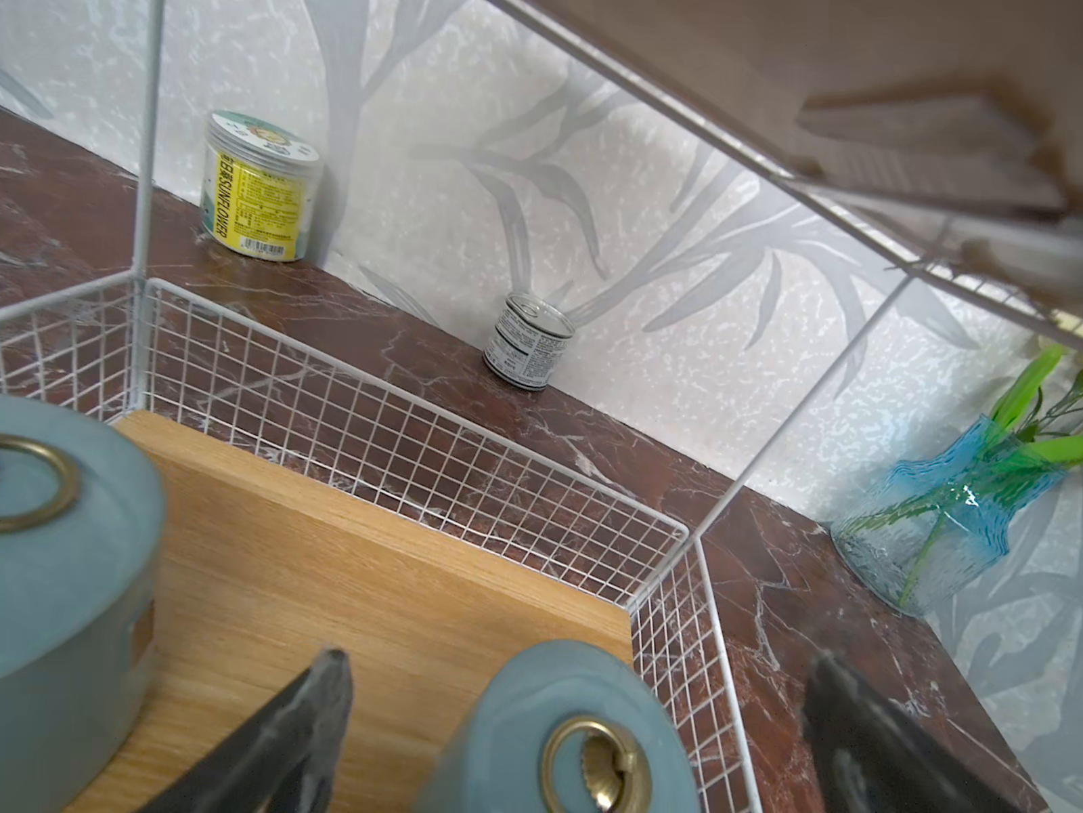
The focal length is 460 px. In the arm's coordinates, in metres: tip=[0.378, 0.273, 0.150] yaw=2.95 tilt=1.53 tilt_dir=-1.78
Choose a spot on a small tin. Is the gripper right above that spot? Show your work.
Small tin: at (533, 331)
Going straight down, the gripper lands at: (505, 776)
Gap right in the image ≈ -0.016 m, ignoring height (the point only appears right of the landing spot because of the viewpoint)
Gap up in the image ≈ 0.347 m
Image right, in the arm's axes = (cos(yaw), sin(yaw)) = (cos(2.95), sin(2.95)) = (-0.982, 0.190)
Image up, in the arm's axes = (-sin(yaw), cos(yaw)) = (-0.190, -0.982)
Move = gap right · image right + gap up · image up = -0.016 · (-0.982, 0.190) + 0.347 · (-0.190, -0.982) = (-0.050, -0.344) m
Target = tip + move = (0.378, 0.273) + (-0.050, -0.344) = (0.328, -0.071) m
Length of the move = √((-0.050)² + (-0.344)²) = 0.348 m
Lined up (within 0.02 m)? 0.348 ≥ 0.02, so no
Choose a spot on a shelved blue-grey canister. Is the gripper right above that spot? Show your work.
Shelved blue-grey canister: at (51, 489)
Going straight down, the gripper lands at: (505, 776)
Gap right in the image ≈ -0.121 m
Gap up in the image ≈ 0.023 m
Image right, in the arm's axes = (cos(yaw), sin(yaw)) = (cos(2.95), sin(2.95)) = (-0.982, 0.190)
Image up, in the arm's axes = (-sin(yaw), cos(yaw)) = (-0.190, -0.982)
Move = gap right · image right + gap up · image up = -0.121 · (-0.982, 0.190) + 0.023 · (-0.190, -0.982) = (0.114, -0.046) m
Target = tip + move = (0.378, 0.273) + (0.114, -0.046) = (0.492, 0.227) m
Length of the move = √(0.114² + (-0.046)²) = 0.123 m
Lined up (within 0.02 m)? 0.123 ≥ 0.02, so no
